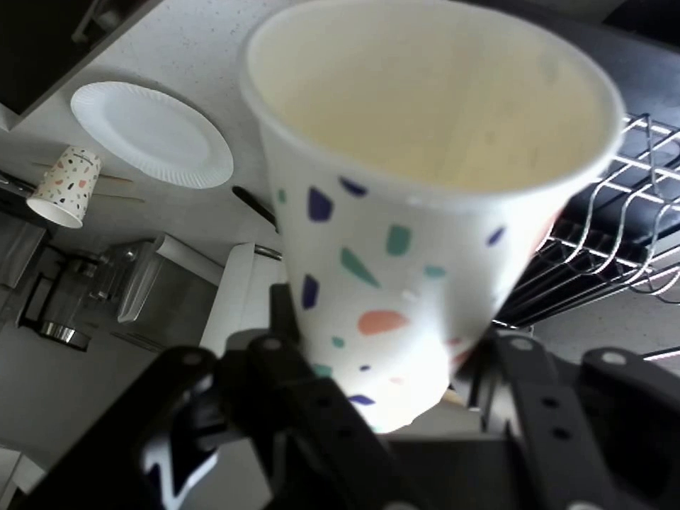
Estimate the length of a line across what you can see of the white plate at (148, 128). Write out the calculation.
Physical size ≈ 21.8 cm
Edge pixels: (80, 87), (229, 177)
Size in the image = sqrt((229 - 80)^2 + (177 - 87)^2) = 174 px
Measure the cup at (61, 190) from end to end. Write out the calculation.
Physical size ≈ 12.4 cm
Edge pixels: (52, 221), (76, 146)
Size in the image = sqrt((76 - 52)^2 + (221 - 146)^2) = 79 px
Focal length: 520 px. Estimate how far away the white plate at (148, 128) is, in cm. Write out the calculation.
Depth = focal length * physical size / size in the image = 520 * 21.8 / 174 = 65.1 cm
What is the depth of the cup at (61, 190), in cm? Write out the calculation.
Depth = focal length * physical size / size in the image = 520 * 12.4 / 79 = 81.6 cm
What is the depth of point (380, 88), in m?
0.131
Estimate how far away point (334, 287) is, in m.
0.107
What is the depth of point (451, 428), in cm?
74.5
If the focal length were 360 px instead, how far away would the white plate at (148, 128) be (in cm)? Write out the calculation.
Depth = focal length * physical size / size in the image = 360 * 21.8 / 174 = 45.1 cm
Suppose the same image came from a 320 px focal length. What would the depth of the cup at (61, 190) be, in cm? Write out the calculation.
Depth = focal length * physical size / size in the image = 320 * 12.4 / 79 = 50.2 cm
